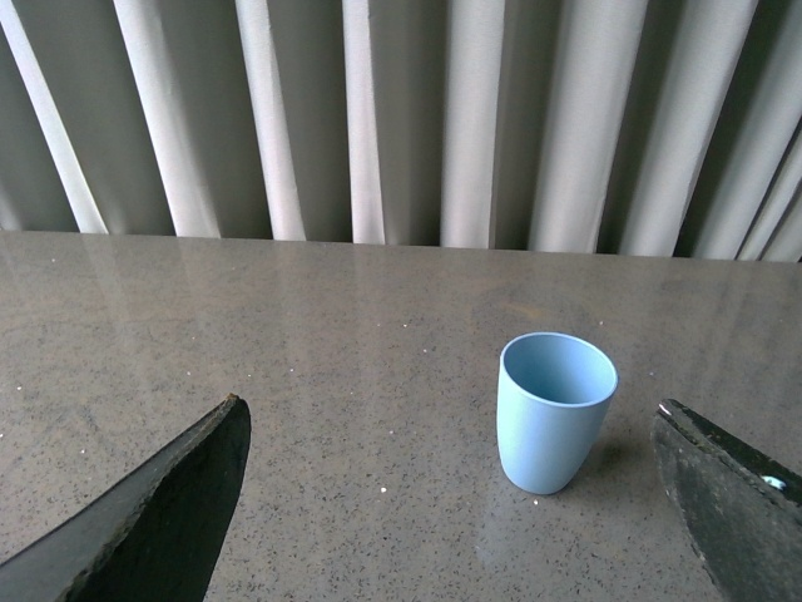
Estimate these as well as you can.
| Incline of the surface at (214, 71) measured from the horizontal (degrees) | 85 |
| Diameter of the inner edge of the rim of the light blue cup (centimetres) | 7.3 |
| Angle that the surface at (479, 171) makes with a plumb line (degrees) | 9 |
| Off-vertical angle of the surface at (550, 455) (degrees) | 9 |
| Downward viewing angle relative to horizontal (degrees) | 31 |
